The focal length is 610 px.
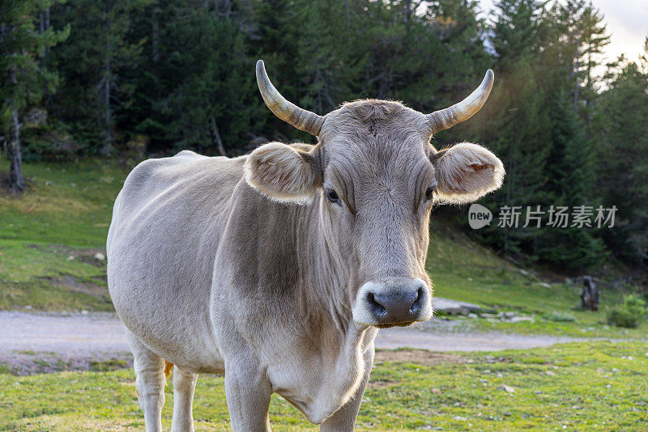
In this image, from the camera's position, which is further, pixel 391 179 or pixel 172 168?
pixel 172 168

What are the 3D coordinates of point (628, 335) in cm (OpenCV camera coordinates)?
(968, 379, 1941)

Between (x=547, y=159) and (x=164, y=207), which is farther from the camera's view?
(x=547, y=159)

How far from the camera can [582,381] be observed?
1045 cm

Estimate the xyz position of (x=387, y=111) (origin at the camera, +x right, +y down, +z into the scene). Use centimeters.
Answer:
(38, -63, 367)

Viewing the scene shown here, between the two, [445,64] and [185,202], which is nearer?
[185,202]

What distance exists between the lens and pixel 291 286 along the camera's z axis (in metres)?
3.93

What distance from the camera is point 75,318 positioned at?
1520 cm

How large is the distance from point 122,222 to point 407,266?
3.92 m

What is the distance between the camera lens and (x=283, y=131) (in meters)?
38.1

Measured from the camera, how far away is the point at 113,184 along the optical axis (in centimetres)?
3281

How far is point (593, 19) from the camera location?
180ft

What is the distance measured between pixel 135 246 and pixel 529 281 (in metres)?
30.5

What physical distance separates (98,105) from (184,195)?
33376 millimetres

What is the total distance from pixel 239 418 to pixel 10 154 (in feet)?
104

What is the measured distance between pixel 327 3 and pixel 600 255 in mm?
23318

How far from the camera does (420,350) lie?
555 inches

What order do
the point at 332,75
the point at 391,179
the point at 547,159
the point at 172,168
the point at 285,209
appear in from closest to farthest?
the point at 391,179, the point at 285,209, the point at 172,168, the point at 332,75, the point at 547,159

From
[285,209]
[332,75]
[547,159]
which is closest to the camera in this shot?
[285,209]

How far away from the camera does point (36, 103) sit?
3303 centimetres

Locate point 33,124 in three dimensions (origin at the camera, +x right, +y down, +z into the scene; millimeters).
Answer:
(-16480, -5171, 34688)

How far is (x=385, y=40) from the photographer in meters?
37.4

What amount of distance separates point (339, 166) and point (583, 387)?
8.35 meters
